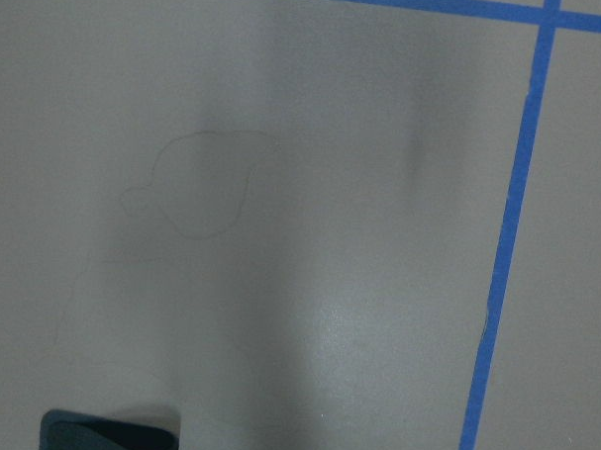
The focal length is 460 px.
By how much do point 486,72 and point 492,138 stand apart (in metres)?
0.040

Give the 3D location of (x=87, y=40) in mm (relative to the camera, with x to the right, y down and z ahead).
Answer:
(-131, -114, 280)

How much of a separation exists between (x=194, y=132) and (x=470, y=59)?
0.173 metres

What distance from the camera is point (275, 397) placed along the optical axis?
304 mm

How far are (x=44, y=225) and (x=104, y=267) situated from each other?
4.7 centimetres

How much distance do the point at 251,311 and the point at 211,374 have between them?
5.2 centimetres

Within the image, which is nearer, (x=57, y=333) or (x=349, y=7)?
(x=349, y=7)

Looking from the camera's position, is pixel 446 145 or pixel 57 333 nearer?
pixel 446 145

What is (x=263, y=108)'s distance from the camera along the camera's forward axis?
11.07 inches

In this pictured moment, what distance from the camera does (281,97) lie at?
280 mm

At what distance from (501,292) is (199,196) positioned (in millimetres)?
201

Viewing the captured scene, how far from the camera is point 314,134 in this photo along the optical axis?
0.926 ft

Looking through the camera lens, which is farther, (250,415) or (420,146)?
(250,415)

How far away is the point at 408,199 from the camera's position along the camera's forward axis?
0.285 metres

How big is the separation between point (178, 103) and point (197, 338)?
0.152 metres

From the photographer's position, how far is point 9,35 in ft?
0.922

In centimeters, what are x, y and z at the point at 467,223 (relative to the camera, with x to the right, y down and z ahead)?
(10.4, -0.1, 28.6)

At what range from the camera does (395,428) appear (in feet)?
0.997

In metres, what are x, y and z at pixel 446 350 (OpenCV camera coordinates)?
(0.094, 0.081, 0.296)

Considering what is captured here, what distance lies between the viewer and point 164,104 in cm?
28.3

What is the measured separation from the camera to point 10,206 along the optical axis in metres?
0.294
